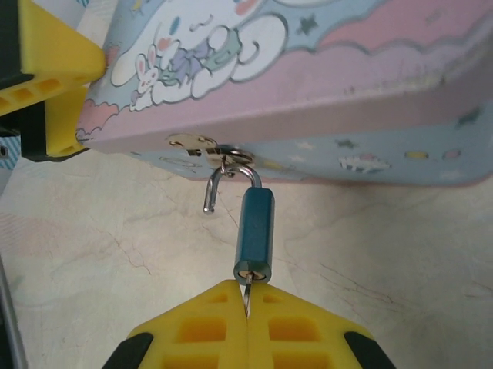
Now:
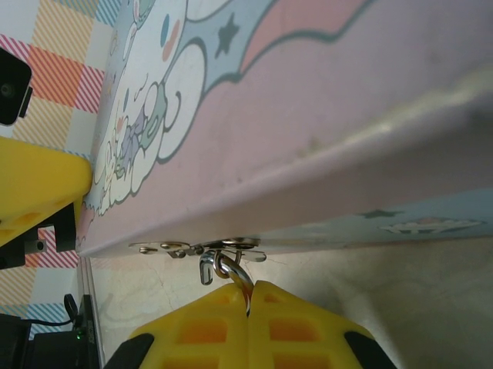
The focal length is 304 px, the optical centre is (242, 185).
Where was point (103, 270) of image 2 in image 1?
[22, 244]
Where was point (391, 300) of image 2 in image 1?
[362, 221]
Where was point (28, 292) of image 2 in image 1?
out of view
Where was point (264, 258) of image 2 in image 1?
hidden
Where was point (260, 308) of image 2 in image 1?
on the gripper
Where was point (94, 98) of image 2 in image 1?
hidden
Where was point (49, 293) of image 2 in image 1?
out of view
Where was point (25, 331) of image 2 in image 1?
out of view
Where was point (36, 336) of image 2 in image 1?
out of view
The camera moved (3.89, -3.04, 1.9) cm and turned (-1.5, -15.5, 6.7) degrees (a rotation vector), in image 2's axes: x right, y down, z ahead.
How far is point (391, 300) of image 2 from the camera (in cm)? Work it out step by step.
In image 1: (362, 221)
Lens distortion: small
Without the rotation = (362, 221) rotated by (1.5, 15.5, -6.7) degrees = (475, 196)
Shift in y = 196 − 300 = -104 px
Pixels from centre = 196 − 185 = 11 px
Depth = (focal length × move down − pixels from centre × move ahead) ÷ shift = (304 × (-3.04) − 11 × 1.9) ÷ (-104) = (-924.16 − 20.9) ÷ (-104) = -945.06 ÷ (-104) = 9.1 cm
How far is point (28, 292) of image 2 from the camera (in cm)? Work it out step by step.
In image 1: out of view, so can't triangulate
Depth by eye ≈ 63.9 cm
